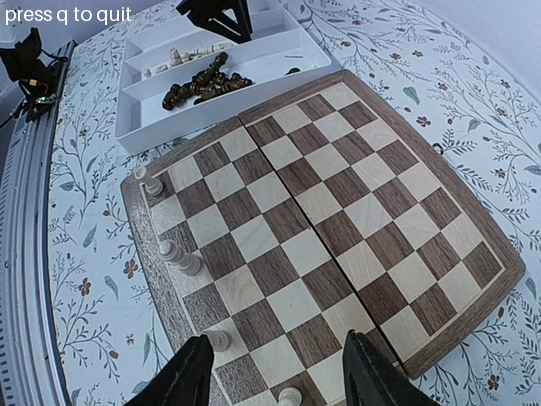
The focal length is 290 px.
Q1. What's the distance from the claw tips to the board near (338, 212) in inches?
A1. 6 in.

